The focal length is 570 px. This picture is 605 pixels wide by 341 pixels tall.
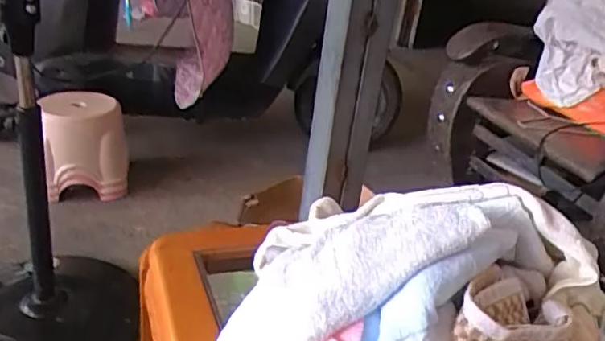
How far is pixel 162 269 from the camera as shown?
2.585ft

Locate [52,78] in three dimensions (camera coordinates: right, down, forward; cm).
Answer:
(-79.4, -29.3, 181.3)

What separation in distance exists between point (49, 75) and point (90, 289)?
893mm

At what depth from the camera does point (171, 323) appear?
684 mm

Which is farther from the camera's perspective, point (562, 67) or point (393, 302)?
point (562, 67)

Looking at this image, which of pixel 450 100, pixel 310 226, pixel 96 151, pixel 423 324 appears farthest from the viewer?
pixel 450 100

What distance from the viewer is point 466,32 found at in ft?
5.62

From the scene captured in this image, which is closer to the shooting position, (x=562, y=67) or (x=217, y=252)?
(x=217, y=252)

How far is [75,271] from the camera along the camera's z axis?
1347 mm

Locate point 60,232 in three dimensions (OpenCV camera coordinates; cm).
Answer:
(-63.0, 16.0, 148.6)

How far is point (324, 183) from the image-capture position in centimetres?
100.4

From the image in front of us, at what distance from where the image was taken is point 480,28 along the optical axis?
1.78 metres

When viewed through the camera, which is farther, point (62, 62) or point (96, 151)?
point (62, 62)

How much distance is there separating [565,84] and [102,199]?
136.5 cm

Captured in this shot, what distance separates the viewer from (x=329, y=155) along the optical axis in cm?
94.8

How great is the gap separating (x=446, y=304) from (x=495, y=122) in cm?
120.0

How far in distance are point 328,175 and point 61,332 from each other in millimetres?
625

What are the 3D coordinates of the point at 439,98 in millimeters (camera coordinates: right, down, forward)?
(426, -223, 1770)

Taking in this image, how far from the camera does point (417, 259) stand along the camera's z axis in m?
0.57

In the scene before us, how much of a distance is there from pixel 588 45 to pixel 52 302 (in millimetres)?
1531

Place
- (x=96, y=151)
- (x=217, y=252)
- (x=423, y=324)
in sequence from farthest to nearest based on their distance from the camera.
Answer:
(x=96, y=151) → (x=217, y=252) → (x=423, y=324)

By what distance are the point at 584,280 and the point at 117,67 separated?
154.1cm

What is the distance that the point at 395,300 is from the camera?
564 millimetres
